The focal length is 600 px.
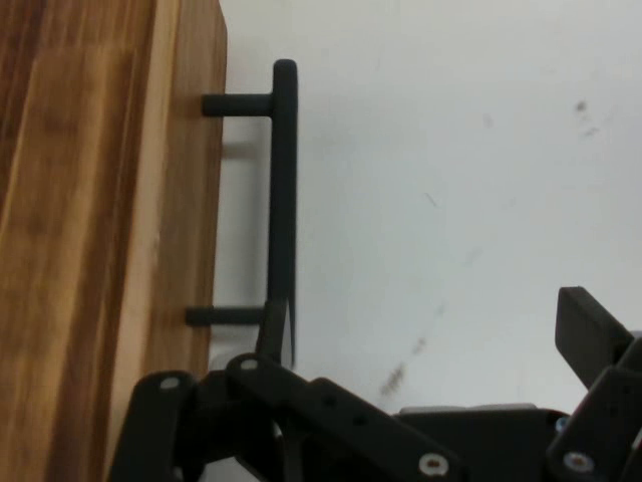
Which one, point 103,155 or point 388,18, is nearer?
point 103,155

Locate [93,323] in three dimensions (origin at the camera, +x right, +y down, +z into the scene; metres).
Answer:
(-0.088, 0.032, 0.235)

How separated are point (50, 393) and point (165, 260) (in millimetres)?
73

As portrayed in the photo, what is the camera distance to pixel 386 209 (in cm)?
38.8

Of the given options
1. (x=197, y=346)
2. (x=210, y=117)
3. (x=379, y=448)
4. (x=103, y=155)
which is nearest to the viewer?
(x=379, y=448)

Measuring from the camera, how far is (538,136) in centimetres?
39.9

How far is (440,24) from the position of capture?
0.44 meters

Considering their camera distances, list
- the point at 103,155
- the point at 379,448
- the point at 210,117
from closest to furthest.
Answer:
the point at 379,448 → the point at 103,155 → the point at 210,117

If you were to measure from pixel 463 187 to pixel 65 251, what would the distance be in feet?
0.80

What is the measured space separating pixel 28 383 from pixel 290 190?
15.8 centimetres

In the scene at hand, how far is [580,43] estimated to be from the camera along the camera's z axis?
0.42 meters

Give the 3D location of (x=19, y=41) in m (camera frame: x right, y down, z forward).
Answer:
(-0.143, -0.094, 0.289)

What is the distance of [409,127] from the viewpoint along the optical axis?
41.0cm

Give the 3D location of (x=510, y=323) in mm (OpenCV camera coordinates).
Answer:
(109, 49, 354)

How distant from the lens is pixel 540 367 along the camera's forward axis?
1.127 ft

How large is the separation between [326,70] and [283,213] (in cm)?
15.5

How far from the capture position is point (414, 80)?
0.42 metres

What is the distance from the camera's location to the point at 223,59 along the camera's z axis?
0.42 metres

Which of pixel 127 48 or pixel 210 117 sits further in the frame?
pixel 210 117

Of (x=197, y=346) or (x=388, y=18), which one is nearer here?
(x=197, y=346)

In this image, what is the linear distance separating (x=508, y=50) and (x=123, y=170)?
287 mm

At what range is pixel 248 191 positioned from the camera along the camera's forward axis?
401mm

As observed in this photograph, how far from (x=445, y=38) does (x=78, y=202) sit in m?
0.29
